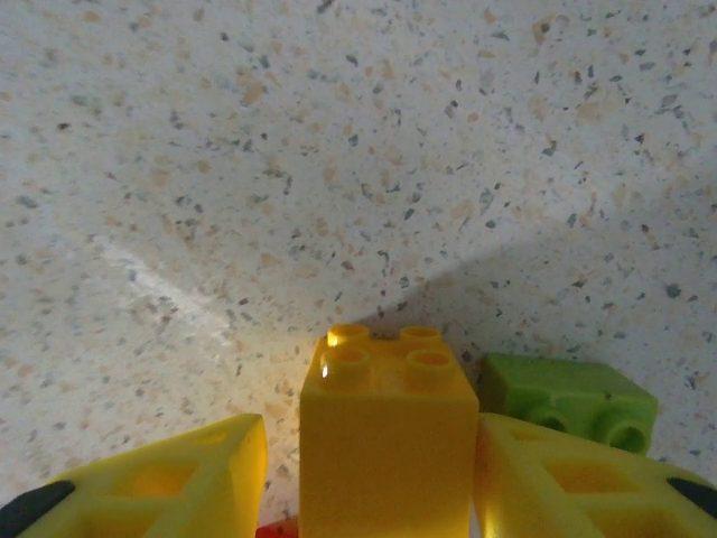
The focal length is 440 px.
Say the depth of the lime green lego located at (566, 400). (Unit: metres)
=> 0.089
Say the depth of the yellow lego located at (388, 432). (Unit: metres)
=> 0.078
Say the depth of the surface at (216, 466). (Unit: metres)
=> 0.068
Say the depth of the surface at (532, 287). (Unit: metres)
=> 0.105
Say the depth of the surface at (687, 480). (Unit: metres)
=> 0.062
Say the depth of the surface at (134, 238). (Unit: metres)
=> 0.104
